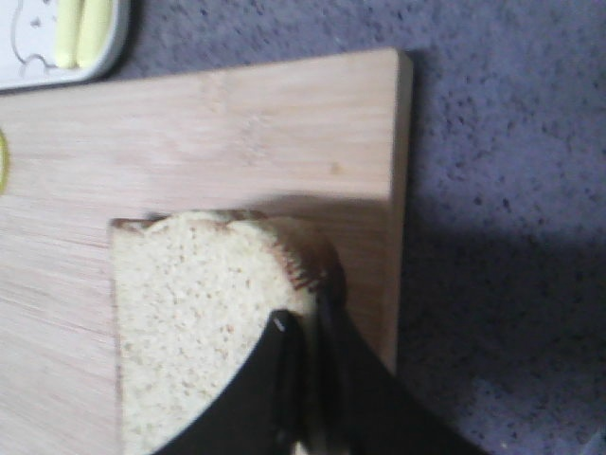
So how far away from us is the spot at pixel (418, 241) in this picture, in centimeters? 17.8 cm
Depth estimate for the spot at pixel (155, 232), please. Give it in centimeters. 15.4 cm
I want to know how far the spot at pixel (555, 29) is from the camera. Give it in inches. 6.2 in
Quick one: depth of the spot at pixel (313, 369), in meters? 0.097 m
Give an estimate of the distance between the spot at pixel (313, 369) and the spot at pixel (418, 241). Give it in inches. 3.7 in
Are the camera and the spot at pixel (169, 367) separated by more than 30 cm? Nope
